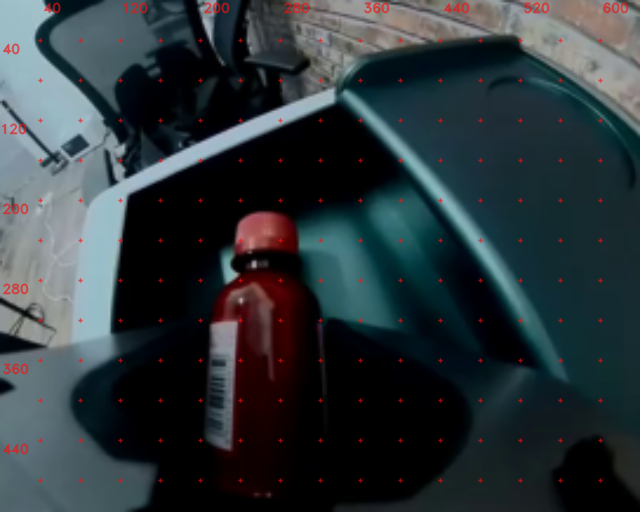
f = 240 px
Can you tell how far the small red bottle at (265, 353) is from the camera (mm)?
Roughly 82 millimetres.
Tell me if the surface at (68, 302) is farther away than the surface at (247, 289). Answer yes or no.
yes
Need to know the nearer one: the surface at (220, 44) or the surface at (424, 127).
Closer: the surface at (424, 127)
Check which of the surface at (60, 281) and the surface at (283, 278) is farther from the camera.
The surface at (60, 281) sits farther back.
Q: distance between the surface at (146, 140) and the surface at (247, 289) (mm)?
Roughly 705 millimetres.
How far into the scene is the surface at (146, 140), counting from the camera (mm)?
516 millimetres from the camera.
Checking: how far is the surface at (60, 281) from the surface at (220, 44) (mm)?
Best guess: 1703 millimetres.
